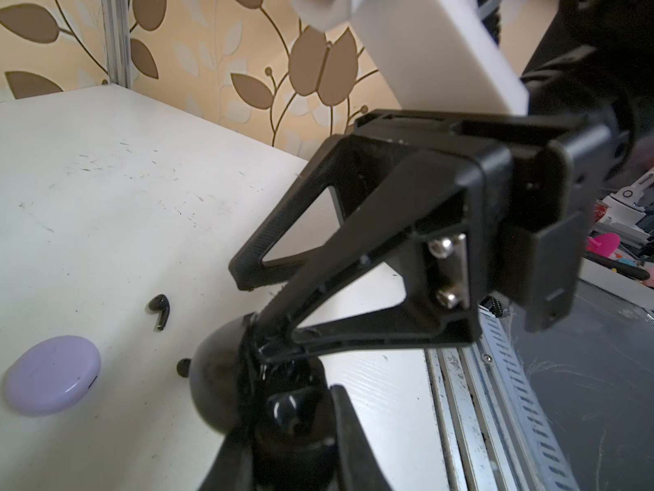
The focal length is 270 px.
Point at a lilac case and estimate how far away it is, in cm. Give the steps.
Position in the image: (50, 377)
Opposite edges: (37, 344), (68, 406)
Apparent size = sqrt((68 - 37)^2 + (406 - 344)^2) = 69 px
Actual size: about 4.7 cm
Depth = focal length * actual size / apparent size = 270 * 4.7 / 69 = 18.4 cm
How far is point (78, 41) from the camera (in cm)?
56.4
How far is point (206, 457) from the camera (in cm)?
18.9
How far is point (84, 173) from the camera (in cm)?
37.2
